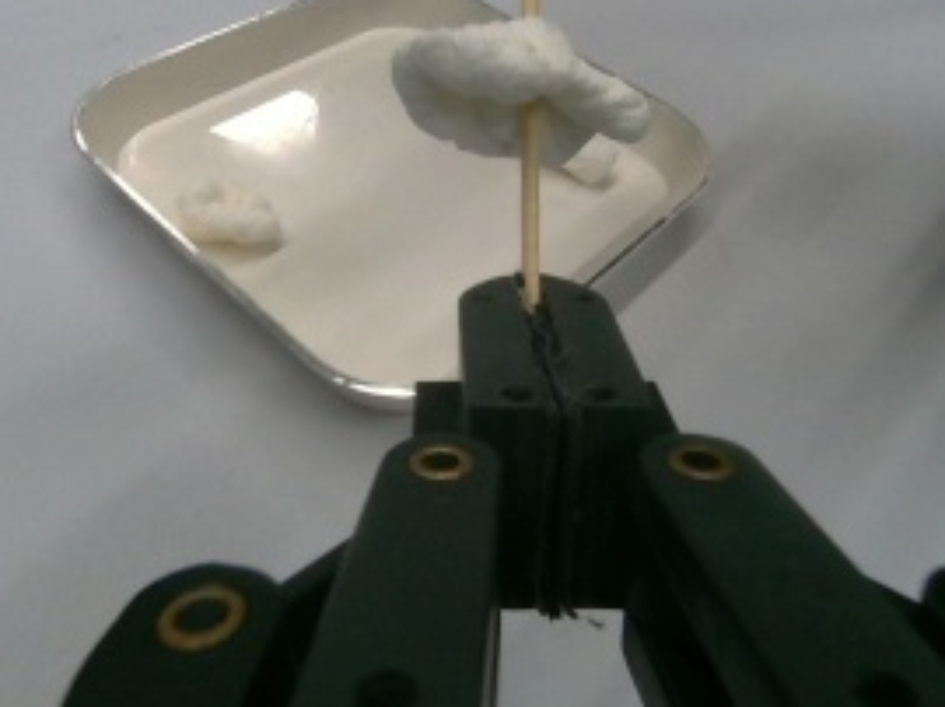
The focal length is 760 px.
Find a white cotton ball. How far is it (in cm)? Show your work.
Location: (229, 215)
Edges: (180, 211), (271, 211)
Apparent size = 271 - 180 = 91 px
Real size ~ 2.3 cm
Distance from the camera = focal length * real size / apparent size = 760 * 2.3 / 91 = 19.2 cm
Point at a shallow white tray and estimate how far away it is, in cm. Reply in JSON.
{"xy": [260, 110], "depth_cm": 25.1}
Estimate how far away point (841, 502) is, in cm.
17.9
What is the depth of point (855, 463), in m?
0.187
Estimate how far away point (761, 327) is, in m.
0.214
